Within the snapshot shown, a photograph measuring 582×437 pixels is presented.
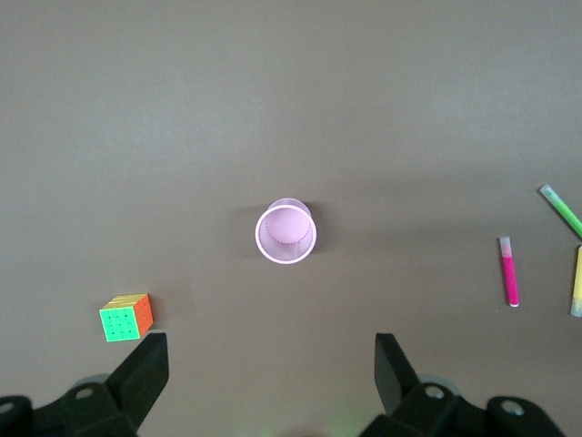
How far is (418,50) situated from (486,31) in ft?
0.359

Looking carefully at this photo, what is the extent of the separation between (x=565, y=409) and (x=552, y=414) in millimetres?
26

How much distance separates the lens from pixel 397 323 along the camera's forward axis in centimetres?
65.3

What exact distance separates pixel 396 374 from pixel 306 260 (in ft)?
1.686

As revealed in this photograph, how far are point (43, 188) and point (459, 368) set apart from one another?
32.73 inches

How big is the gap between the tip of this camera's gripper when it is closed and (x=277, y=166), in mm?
463

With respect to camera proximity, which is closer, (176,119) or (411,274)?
(176,119)

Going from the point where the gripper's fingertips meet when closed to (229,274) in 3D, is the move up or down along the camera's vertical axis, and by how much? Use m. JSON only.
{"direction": "down", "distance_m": 0.032}

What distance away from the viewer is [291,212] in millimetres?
602

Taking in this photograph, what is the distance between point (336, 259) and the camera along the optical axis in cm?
63.0

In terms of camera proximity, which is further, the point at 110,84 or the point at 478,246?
the point at 478,246

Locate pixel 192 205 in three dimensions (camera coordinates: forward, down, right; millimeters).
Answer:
(614, -30, -177)

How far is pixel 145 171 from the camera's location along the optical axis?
1.980 feet

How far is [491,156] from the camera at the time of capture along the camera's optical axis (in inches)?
23.25

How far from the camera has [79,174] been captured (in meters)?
0.606

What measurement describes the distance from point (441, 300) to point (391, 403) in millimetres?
574

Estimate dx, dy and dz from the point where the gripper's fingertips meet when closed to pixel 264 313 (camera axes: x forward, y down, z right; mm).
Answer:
(489, 107, -44)

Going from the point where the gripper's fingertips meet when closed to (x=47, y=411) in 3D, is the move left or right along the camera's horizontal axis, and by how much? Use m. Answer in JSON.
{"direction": "left", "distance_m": 0.065}

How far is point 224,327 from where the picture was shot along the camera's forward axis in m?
0.659

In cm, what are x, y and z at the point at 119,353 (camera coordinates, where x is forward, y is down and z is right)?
(67.4, 25.3, -33.5)

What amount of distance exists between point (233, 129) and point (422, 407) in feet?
1.799

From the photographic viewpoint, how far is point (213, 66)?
568 millimetres

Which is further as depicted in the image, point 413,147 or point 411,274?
point 411,274

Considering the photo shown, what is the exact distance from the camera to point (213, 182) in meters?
0.606

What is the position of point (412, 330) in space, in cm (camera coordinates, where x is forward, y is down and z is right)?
(65.6, 20.3, 22.2)
